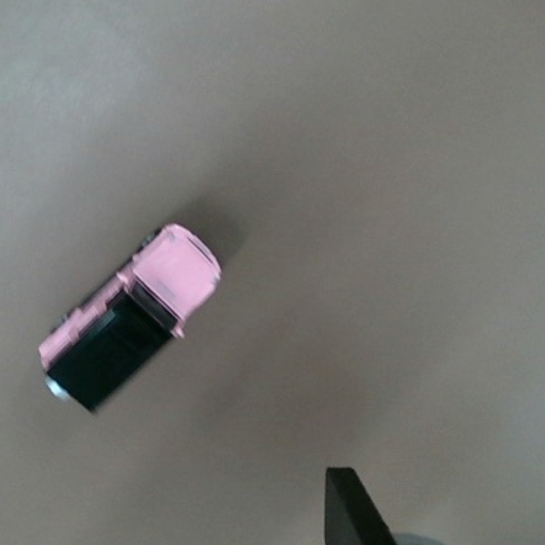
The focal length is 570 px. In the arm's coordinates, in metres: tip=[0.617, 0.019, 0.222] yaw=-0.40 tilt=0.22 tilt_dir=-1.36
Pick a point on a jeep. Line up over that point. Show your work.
Jeep: at (134, 318)
Going straight down, the gripper lands at: (137, 284)
Gap right in the image ~ -0.003 m
Gap up in the image ~ -0.018 m
Image right, in the arm's axes = (cos(yaw), sin(yaw)) = (cos(-0.40), sin(-0.40)) = (0.921, -0.389)
Image up, in the arm's axes = (-sin(yaw), cos(yaw)) = (0.389, 0.921)
Move = gap right * image right + gap up * image up = -0.003 * (0.921, -0.389) + (-0.018) * (0.389, 0.921) = (-0.010, -0.015) m
New position = tip + move = (0.617, 0.019) + (-0.010, -0.015) = (0.607, 0.004) m
Distance to move = sqrt((-0.010)**2 + (-0.015)**2) = 0.018 m
Already lined up (within 0.02 m)? 0.018 < 0.02, so yes
